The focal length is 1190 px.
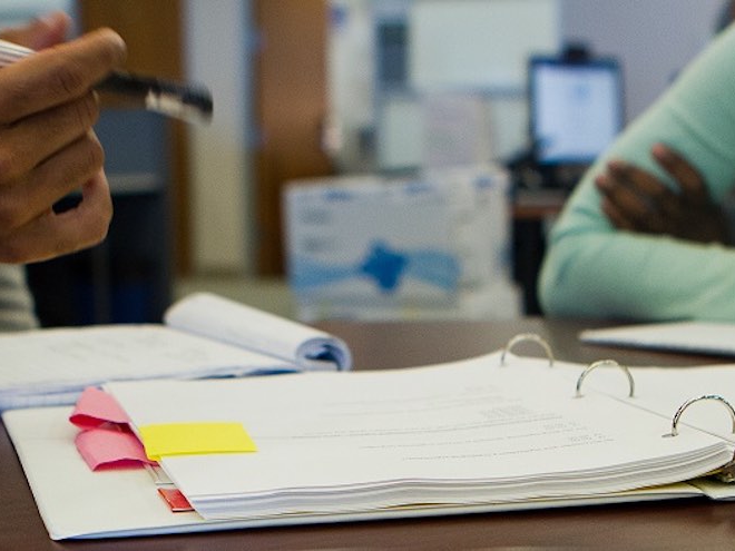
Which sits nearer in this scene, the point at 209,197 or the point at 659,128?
the point at 659,128

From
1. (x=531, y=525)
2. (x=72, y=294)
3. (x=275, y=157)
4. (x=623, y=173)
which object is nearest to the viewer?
(x=531, y=525)

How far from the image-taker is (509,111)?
21.9ft

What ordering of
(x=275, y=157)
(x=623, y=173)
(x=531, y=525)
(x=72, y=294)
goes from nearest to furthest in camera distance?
1. (x=531, y=525)
2. (x=623, y=173)
3. (x=72, y=294)
4. (x=275, y=157)

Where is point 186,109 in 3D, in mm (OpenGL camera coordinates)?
(-103, 95, -677)

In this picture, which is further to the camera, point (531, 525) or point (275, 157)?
point (275, 157)

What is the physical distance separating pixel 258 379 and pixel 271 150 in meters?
6.49

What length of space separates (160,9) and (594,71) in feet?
10.7

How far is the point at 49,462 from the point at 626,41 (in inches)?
166

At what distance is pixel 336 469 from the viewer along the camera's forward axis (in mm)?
491

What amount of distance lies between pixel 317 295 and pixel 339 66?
218 inches

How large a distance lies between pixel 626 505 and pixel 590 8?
4322 mm

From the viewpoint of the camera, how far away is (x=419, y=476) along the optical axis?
1.56 ft

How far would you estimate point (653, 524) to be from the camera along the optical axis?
18.5 inches

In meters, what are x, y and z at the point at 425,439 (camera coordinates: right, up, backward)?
(0.03, -0.07, -0.54)

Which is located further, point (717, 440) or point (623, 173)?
point (623, 173)

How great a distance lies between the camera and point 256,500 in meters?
0.46

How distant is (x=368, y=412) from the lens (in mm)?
610

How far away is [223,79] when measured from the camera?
7.03m

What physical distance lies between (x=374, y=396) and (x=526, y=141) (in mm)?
3788

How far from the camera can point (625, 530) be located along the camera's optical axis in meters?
0.46

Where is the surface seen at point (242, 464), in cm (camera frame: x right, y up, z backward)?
(-5, -8, -50)

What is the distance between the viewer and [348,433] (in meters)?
0.56
